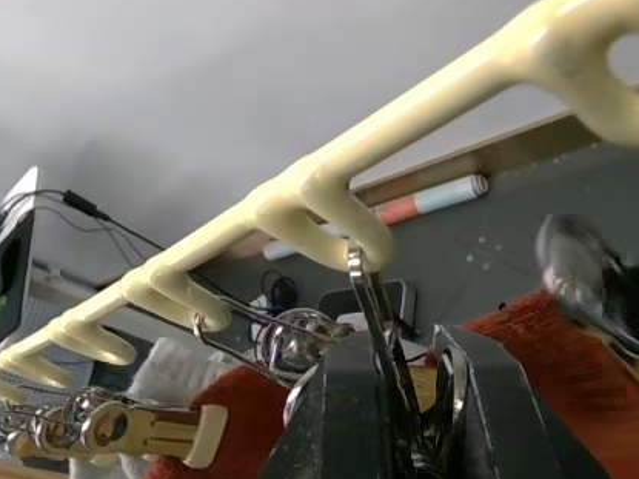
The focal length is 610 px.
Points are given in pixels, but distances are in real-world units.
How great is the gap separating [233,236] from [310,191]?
0.078 ft

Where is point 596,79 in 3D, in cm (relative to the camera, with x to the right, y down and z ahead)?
(3.5, -2.0, 7.7)

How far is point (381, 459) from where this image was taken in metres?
0.06

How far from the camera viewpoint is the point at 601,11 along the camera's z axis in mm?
72

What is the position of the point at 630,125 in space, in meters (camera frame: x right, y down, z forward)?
(0.041, -0.015, 0.079)

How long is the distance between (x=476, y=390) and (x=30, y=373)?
0.14 meters

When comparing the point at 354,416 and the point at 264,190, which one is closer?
the point at 354,416

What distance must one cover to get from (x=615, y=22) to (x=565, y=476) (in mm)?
53

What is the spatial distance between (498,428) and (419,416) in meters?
0.02

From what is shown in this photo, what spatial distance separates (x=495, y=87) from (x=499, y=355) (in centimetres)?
3.6

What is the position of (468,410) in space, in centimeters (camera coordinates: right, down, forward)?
(1.9, 2.2, 7.4)

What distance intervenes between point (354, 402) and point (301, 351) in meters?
0.03

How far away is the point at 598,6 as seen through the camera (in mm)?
72

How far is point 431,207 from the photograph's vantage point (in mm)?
1299

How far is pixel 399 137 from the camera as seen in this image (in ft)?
0.28

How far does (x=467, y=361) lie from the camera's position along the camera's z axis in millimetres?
80

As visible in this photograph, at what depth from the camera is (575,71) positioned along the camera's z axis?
76mm

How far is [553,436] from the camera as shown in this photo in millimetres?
66

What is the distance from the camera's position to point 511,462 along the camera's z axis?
2.48 inches
